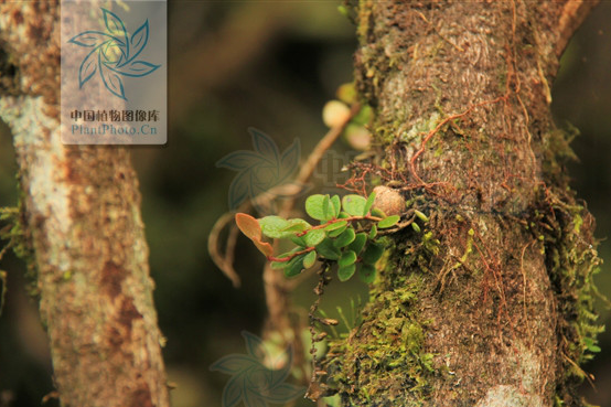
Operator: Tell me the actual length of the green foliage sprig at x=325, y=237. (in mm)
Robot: 60 mm
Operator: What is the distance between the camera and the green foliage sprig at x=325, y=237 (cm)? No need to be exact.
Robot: 37 cm
